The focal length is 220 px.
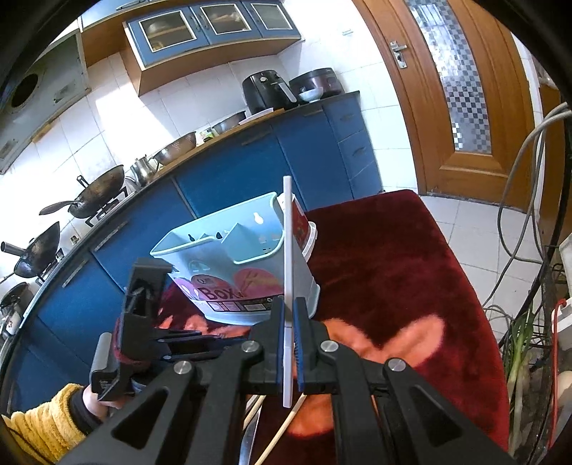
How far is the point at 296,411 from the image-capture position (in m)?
0.16

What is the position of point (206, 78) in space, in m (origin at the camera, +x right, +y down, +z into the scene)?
(-0.512, -1.085, 1.015)

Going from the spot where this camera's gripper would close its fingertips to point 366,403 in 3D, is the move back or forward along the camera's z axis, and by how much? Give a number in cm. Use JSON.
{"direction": "back", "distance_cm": 8.2}

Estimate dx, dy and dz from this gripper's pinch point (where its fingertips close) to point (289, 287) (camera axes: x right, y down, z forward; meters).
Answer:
(0.000, -0.013, 0.004)

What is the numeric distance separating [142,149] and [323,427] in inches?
52.36

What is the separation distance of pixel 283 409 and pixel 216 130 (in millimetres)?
1246

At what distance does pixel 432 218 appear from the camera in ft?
0.98

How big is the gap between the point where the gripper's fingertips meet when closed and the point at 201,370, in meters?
0.07

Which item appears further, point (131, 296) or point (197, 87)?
point (197, 87)

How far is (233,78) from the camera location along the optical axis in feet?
3.69

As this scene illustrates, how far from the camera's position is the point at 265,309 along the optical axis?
0.844 ft

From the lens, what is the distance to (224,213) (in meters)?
0.26

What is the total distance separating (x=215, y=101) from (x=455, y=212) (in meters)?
1.65

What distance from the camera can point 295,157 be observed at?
3.173 ft

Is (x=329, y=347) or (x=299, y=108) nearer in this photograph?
(x=329, y=347)

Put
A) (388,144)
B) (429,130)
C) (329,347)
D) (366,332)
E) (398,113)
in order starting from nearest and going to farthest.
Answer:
(329,347)
(366,332)
(429,130)
(398,113)
(388,144)

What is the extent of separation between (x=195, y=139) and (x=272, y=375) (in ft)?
3.23

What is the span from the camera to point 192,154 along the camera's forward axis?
2.150 feet

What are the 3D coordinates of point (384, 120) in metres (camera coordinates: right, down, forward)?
(0.644, -0.849, 1.164)

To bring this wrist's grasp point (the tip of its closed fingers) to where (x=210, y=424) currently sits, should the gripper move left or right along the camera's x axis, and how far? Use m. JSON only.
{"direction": "left", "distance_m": 0.021}

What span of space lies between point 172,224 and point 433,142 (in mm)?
1459

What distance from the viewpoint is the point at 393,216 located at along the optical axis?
1.133 feet

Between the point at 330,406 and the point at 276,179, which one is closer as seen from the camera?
the point at 330,406

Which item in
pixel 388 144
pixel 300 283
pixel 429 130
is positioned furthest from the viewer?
pixel 388 144

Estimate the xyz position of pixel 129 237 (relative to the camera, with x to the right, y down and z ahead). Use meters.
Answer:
(-0.525, -0.037, 0.594)

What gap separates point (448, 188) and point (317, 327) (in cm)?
154.0

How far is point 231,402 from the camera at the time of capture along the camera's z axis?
1.95 inches
